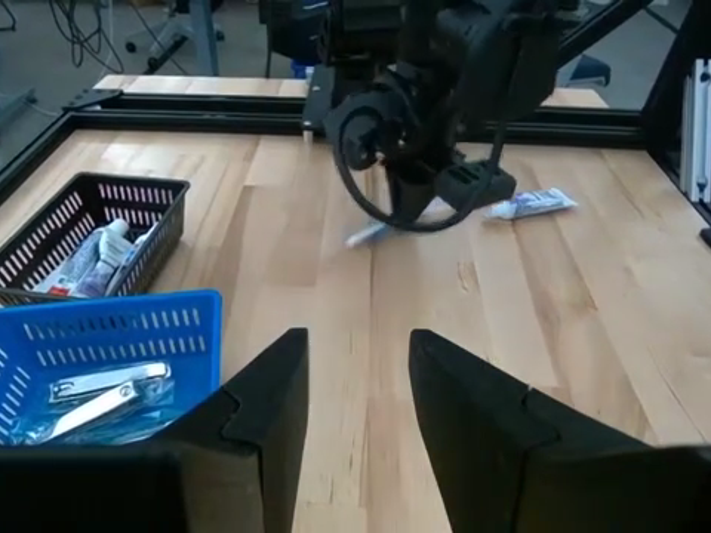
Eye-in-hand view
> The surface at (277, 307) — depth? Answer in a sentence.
The estimated depth of the surface at (277, 307) from the camera is 38.4 cm.
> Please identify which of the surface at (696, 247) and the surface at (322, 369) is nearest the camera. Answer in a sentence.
Of the surface at (322, 369) and the surface at (696, 247), the one nearer the lens is the surface at (322, 369).
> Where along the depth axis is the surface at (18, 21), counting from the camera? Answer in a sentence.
The camera's distance to the surface at (18, 21) comes out to 348.5 cm.
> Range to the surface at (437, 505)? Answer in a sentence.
The camera's distance to the surface at (437, 505) comes out to 27.7 cm.
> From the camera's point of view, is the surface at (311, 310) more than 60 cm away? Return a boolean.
False
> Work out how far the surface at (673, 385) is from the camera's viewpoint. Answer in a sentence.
The depth of the surface at (673, 385) is 35.0 cm.
